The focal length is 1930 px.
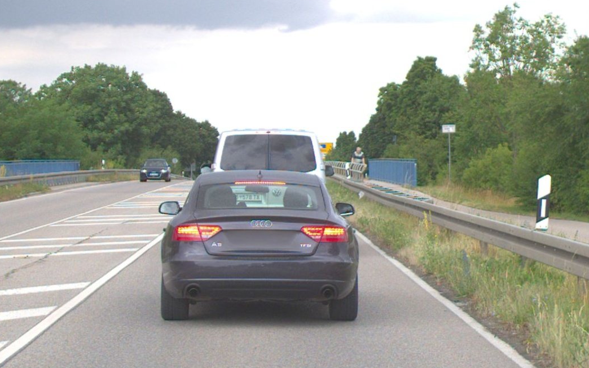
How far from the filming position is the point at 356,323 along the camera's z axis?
57.5ft

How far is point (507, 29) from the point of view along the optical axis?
61850 mm

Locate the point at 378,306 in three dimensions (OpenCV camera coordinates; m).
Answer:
(0.86, 1.23, 19.57)

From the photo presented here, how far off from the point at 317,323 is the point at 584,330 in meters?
3.86

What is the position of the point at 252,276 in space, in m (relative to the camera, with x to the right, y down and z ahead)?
(-0.37, 0.80, 16.91)

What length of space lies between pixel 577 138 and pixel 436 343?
36844mm

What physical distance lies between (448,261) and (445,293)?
8.20 feet

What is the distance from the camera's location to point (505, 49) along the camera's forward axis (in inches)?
2471

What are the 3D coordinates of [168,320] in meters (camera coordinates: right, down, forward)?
(-1.17, 1.26, 17.85)

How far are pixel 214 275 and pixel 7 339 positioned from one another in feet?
6.66

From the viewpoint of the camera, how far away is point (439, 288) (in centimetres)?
2225

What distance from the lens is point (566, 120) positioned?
52.4 m

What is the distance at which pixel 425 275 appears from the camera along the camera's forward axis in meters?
24.8

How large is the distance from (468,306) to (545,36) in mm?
42763

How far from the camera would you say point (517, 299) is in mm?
18332

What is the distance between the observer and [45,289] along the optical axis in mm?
21528

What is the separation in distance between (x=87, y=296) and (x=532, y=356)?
7036 millimetres

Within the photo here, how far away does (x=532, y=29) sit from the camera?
6270 centimetres
